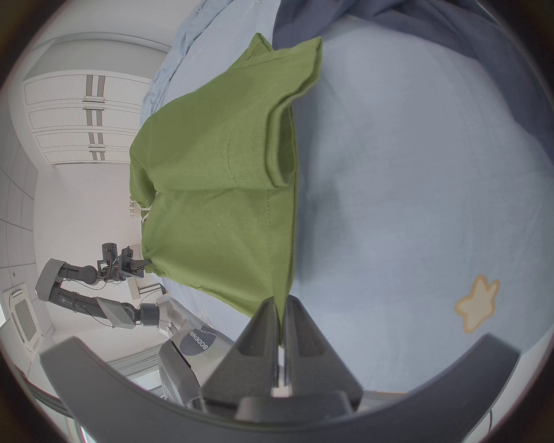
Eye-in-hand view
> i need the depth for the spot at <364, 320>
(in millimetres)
Approx. 79 millimetres.
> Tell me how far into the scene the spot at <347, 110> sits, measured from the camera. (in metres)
Approx. 0.076 metres.
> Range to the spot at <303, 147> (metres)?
Approx. 0.097 metres.
